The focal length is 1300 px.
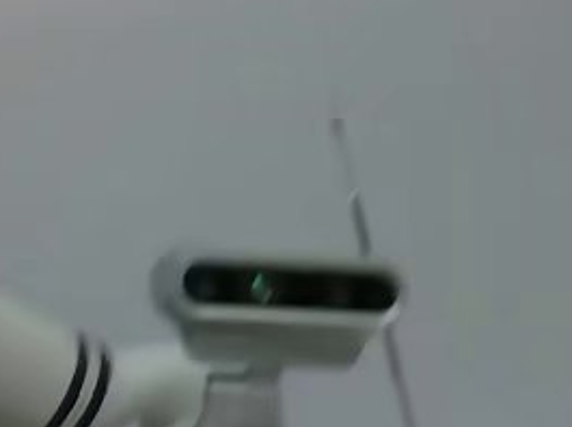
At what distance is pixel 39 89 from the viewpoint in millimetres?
840

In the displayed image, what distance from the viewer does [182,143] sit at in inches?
33.26

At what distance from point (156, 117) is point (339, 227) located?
0.452 ft

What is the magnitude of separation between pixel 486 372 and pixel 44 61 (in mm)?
350

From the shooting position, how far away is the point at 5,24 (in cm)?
83.8

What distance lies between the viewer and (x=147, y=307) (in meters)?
0.846

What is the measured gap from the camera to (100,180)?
0.843 meters

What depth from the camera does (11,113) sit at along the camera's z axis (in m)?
0.840

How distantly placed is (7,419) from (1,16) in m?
0.372

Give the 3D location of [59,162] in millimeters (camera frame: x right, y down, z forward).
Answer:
(-144, -32, 842)

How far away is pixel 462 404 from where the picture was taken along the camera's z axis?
0.855 m

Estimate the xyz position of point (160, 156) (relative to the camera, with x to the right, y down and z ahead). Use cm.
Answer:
(-8.0, -3.7, 84.4)

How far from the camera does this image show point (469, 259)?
0.854 metres

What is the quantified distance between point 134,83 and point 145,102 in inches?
0.55

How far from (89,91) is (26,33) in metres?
0.053

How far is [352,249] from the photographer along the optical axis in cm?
84.9

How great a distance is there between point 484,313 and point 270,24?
0.769 ft

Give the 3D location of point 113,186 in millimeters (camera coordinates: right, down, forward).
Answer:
(-111, -17, 843)
